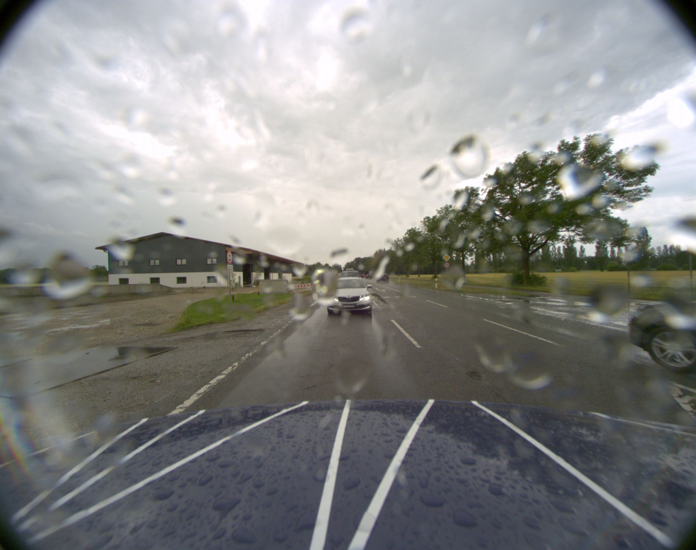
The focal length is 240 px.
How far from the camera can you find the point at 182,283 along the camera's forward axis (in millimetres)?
46180

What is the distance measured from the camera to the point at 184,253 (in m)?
46.2

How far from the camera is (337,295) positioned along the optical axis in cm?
951

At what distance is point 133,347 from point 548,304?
1766cm

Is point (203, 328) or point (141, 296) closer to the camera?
point (203, 328)

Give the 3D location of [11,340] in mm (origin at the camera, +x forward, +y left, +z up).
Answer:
(9512, 13163, -2429)

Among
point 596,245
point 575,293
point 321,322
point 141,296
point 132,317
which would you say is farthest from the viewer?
point 141,296

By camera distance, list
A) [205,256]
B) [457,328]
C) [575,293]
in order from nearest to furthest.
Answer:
[457,328]
[575,293]
[205,256]

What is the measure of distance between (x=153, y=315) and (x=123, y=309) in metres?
5.26

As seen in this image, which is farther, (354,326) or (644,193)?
(644,193)

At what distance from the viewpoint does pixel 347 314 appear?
382 inches

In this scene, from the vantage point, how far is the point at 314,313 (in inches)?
425

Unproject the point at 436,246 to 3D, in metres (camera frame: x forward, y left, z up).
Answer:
(38.10, -13.60, 4.90)

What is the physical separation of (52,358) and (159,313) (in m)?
9.74

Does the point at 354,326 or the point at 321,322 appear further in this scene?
the point at 321,322

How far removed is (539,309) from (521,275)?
52.1 feet

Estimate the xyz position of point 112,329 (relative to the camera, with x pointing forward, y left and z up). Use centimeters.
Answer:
(1060, 1028, -226)

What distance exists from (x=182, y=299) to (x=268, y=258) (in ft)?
154

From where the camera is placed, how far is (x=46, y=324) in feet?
41.5

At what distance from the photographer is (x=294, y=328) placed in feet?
25.5

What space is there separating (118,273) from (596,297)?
218ft

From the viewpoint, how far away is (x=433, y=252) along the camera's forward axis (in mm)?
39055

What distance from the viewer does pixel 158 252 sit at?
151 feet
